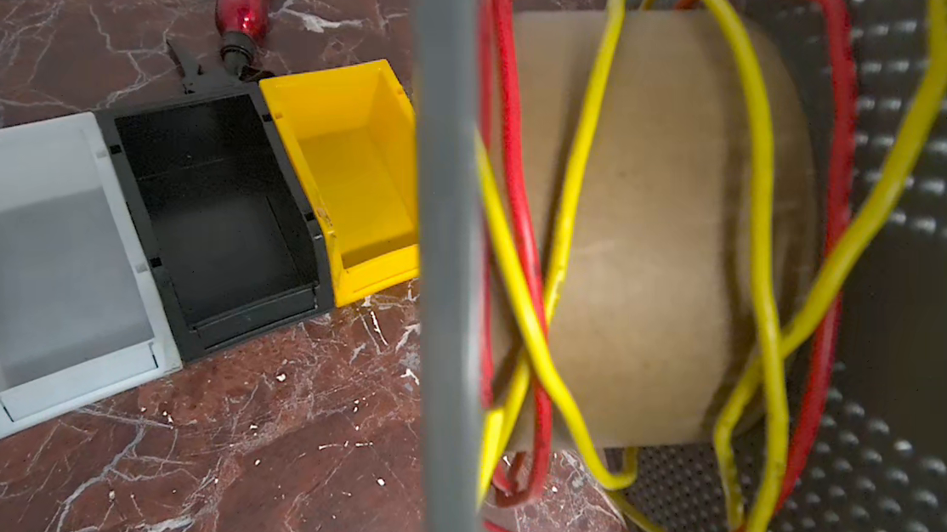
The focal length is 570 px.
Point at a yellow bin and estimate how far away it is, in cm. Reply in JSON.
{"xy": [343, 116], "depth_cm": 55.2}
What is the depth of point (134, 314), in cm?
45.0
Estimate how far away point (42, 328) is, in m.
0.43
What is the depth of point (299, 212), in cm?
44.7
